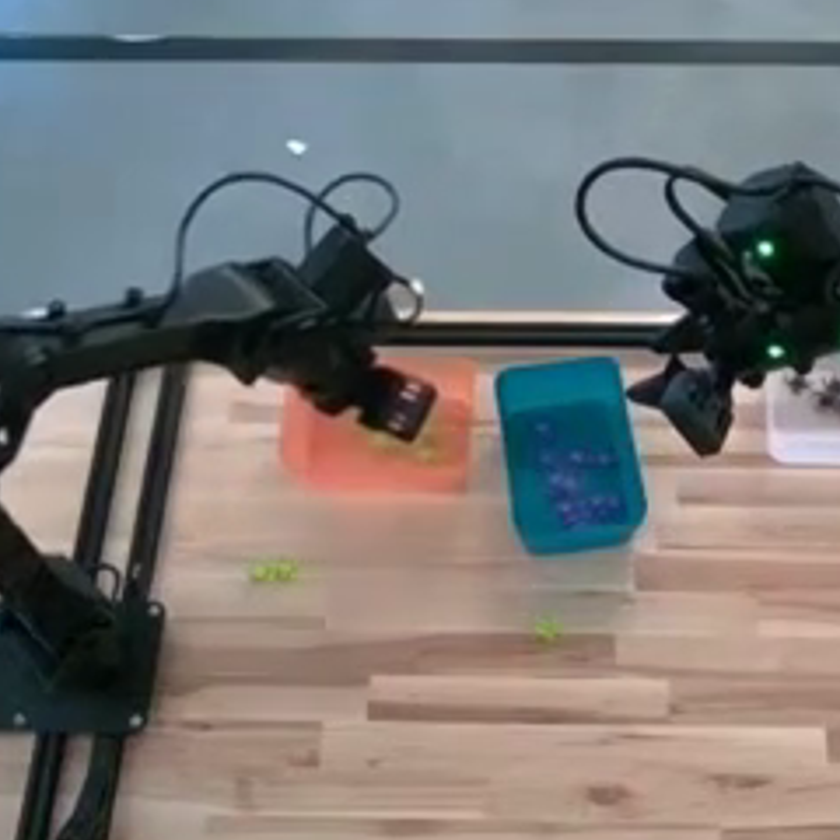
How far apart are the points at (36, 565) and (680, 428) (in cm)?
49.7
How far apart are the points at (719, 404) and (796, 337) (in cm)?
6.8
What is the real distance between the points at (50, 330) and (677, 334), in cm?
44.7
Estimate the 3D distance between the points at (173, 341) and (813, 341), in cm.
44.9
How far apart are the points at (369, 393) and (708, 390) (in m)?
0.363
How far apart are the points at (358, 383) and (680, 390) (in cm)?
36.1
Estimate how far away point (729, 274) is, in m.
0.767
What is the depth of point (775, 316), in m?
0.757
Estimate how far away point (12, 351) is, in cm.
70.6
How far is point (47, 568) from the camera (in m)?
0.858
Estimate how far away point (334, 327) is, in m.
0.988
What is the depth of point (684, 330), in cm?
86.5
